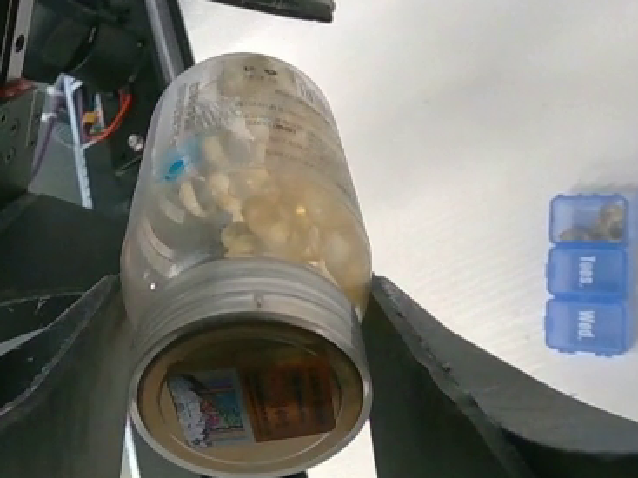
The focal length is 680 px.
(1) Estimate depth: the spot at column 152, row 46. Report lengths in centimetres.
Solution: 58.6
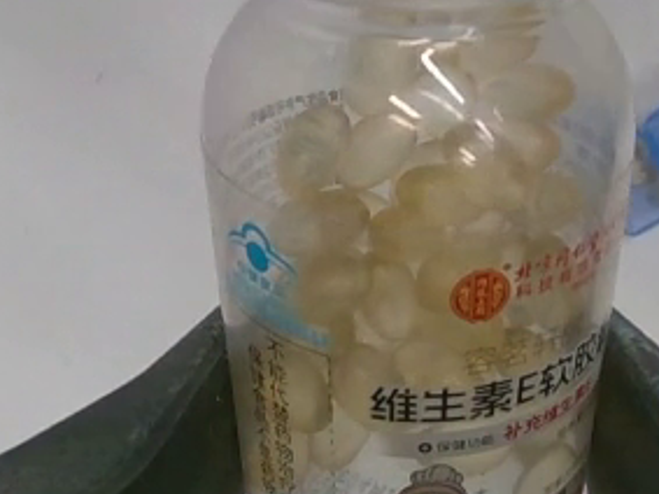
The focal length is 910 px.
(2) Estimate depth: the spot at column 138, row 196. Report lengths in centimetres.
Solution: 53.0
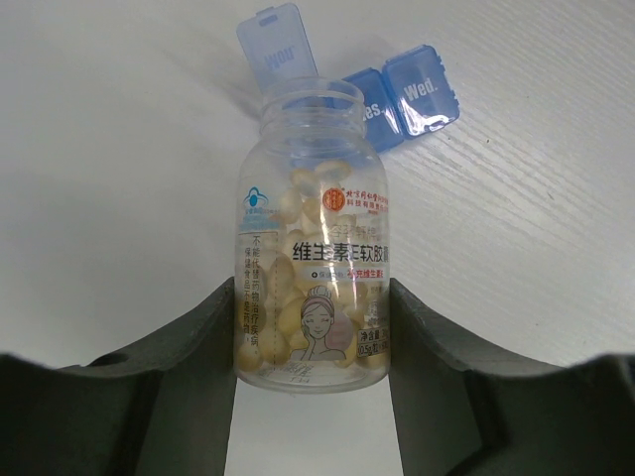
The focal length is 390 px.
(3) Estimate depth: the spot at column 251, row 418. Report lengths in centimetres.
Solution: 21.7
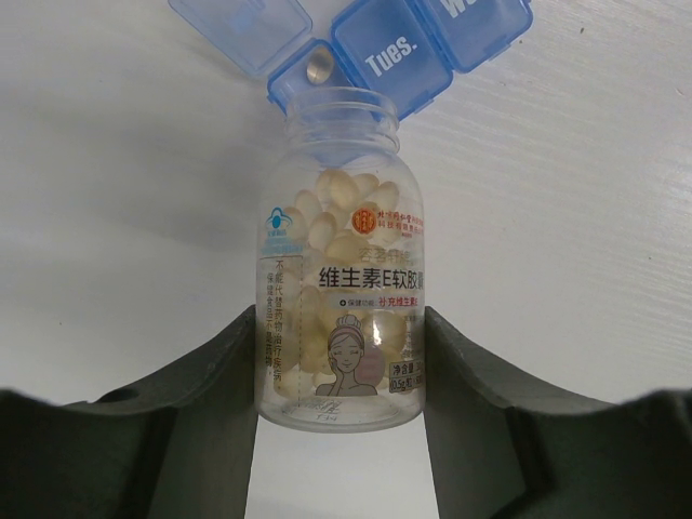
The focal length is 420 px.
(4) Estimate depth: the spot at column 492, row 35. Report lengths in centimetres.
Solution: 13.4
